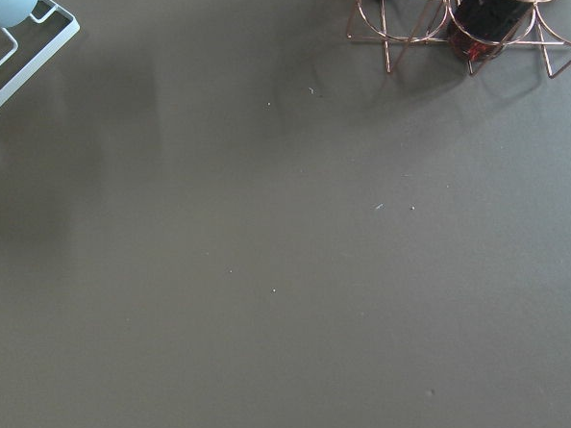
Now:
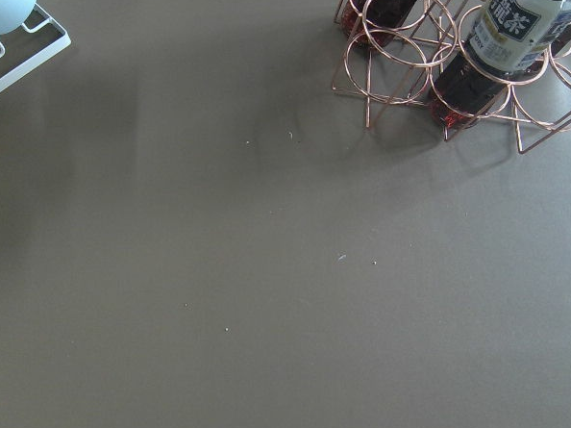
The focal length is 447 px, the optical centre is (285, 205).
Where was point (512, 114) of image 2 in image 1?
[538, 38]
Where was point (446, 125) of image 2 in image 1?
[470, 59]
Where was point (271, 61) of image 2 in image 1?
[281, 17]
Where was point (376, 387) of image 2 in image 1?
[428, 329]
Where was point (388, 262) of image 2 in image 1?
[426, 205]
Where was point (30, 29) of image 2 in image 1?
[38, 19]
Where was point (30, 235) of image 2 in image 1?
[71, 221]
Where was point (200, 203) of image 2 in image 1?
[230, 170]
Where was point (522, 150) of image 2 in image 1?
[552, 74]
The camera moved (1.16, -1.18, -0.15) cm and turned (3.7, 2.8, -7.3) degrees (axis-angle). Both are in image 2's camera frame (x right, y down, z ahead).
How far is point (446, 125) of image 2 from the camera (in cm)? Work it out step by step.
Same point in image 1: (470, 59)
Lens distortion: small
Corrected for the turn = (470, 59) rotated by (-3.7, -2.8, 7.3) degrees = (457, 115)
Parallax in x = 457 − 446 = 11 px
Pixels from centre = 457 − 285 = 172 px
Depth = (focal length × move right − pixels from centre × move ahead) ÷ parallax = (447 × 1.16 − 172 × (-0.15)) ÷ 11 = (518.52 − (-25.8)) ÷ 11 = 544.32 ÷ 11 = 49.5 cm
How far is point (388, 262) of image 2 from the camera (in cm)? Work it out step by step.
Same point in image 1: (426, 205)
Lens distortion: small
Corrected for the turn = (426, 205) rotated by (-3.7, -2.8, 7.3) degrees = (400, 250)
Parallax in x = 400 − 388 = 12 px
Pixels from centre = 400 − 285 = 115 px
Depth = (focal length × move right − pixels from centre × move ahead) ÷ parallax = (447 × 1.16 − 115 × (-0.15)) ÷ 12 = (518.52 − (-17.25)) ÷ 12 = 535.77 ÷ 12 = 44.6 cm
